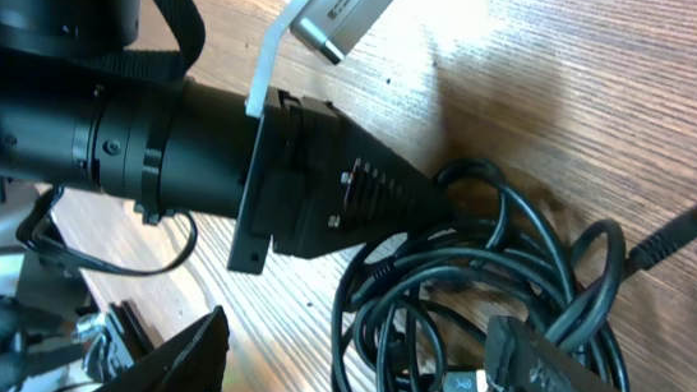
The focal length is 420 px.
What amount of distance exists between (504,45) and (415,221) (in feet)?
0.342

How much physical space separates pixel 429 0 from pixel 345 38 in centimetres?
10.7

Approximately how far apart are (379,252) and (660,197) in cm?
14.8

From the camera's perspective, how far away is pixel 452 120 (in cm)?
23.1

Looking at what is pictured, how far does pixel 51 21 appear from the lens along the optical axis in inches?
5.25

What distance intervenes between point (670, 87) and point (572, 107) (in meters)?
0.038

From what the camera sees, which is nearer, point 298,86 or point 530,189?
point 530,189

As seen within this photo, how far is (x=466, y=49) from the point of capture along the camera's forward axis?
0.226m

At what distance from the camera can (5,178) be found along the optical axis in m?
0.178

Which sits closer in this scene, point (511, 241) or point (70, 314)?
point (511, 241)

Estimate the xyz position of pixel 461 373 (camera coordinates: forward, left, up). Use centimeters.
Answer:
(21.2, -5.8, -9.1)

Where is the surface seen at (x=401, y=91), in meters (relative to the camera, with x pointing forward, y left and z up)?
(0.253, -0.033, 0.065)

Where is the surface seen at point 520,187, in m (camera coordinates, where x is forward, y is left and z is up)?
(0.206, -0.087, 0.005)

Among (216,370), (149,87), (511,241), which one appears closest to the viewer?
(216,370)

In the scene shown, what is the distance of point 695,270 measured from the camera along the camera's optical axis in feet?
0.529

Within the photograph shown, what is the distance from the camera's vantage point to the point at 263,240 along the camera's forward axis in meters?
0.156

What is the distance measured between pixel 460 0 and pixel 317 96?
11.8cm

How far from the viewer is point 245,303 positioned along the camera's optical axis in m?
0.347

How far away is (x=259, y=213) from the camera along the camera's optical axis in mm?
158

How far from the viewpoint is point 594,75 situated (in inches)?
7.30

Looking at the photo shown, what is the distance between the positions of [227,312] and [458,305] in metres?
0.217

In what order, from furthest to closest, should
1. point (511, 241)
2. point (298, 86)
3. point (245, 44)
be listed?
point (245, 44) → point (298, 86) → point (511, 241)

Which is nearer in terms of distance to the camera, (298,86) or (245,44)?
(298,86)
